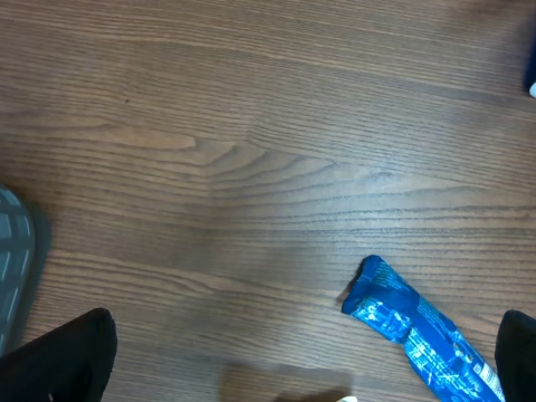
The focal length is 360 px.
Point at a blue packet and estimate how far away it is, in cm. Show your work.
Location: (383, 302)
Edge pixels: (409, 358), (445, 317)
Apparent span = √((445 − 409)² + (358 − 317)²) = 55 px
Actual span ≈ 4.8 cm
Depth = focal length × actual span ÷ apparent span = 360 × 4.8 ÷ 55 = 31.4 cm
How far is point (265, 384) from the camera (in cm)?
33.2
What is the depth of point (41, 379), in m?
0.069
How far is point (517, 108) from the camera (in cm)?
35.7
